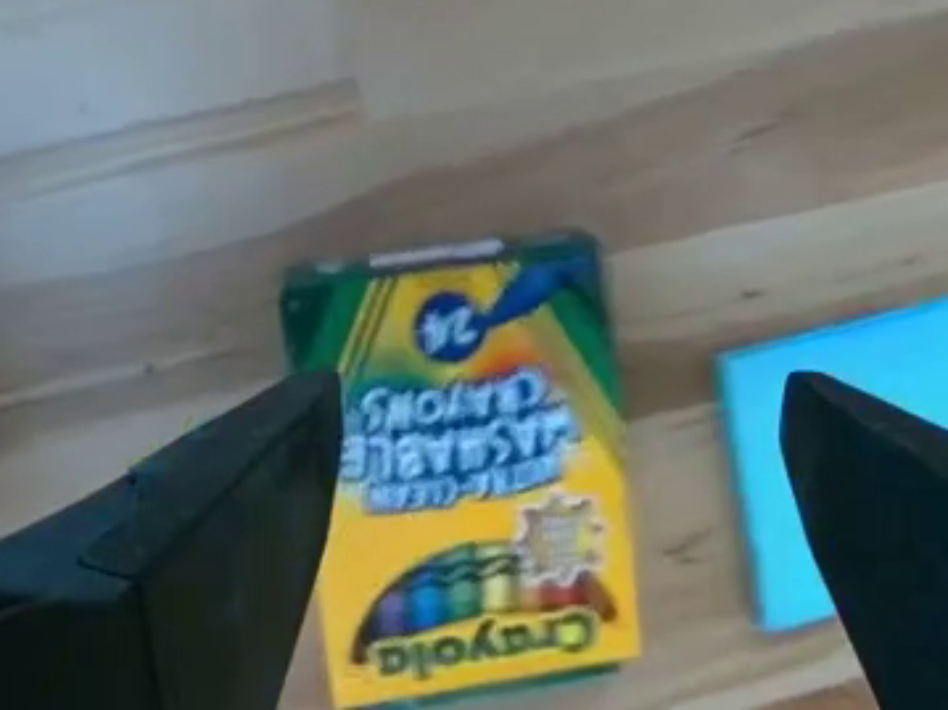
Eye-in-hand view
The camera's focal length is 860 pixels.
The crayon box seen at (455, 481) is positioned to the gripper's left.
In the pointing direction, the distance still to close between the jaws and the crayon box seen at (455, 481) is 2.7 inches.
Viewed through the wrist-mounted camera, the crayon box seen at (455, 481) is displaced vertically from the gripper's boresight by 2.2 inches down.
